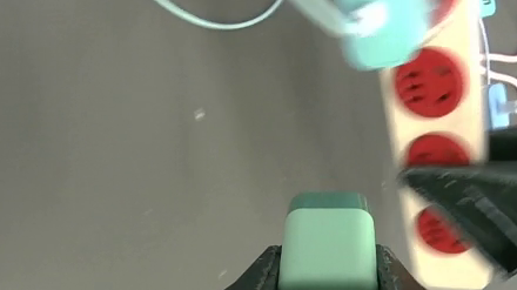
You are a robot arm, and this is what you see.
Cropping in from just one edge, from which edge, bottom or top, would the beige socket strip survive longer than the white plug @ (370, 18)?
=> Top.
With y pointing up, when moving the mouse from the beige socket strip to the white plug, is the vertical offset positive or negative?
=> Positive.
Towing the white plug and the beige socket strip away from the lens together, is the white plug the trailing one?
=> Yes.
A vertical partition drawn in the image halfway between the beige socket strip and the white plug splits the picture in two. Which part holds the beige socket strip: left or right?
=> Right.
If this photo were mirrored side-to-side, on which side of centre would the white plug be: left or right?
=> Left.
Which of the white plug or the beige socket strip could a straight wire from the camera reach using the shorter length?
=> The white plug.
